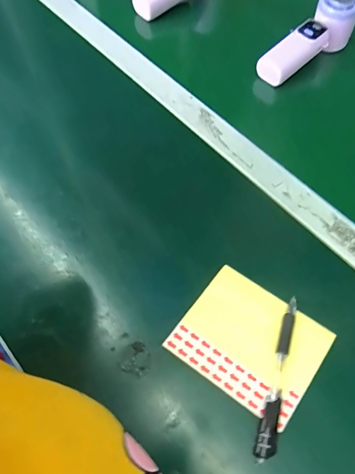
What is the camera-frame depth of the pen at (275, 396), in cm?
29.4
